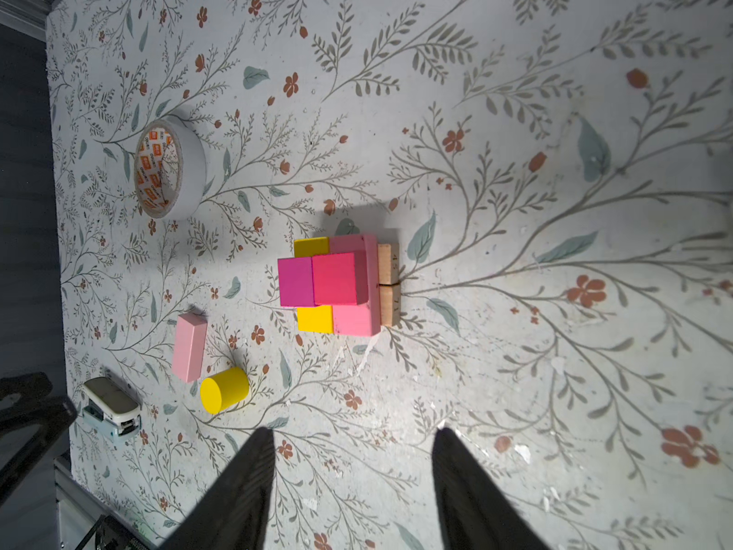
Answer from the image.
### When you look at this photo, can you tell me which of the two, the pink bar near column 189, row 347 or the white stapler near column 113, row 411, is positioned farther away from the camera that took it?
The white stapler is the farther one.

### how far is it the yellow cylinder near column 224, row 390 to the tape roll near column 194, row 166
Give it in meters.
It comes to 0.197 m.

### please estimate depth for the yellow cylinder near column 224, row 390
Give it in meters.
Somewhere near 0.266 m.

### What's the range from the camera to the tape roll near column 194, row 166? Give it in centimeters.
Approximately 28.7 cm.

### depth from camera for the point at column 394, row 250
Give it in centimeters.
The point at column 394, row 250 sits about 21.1 cm away.

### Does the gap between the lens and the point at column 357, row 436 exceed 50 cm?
nope

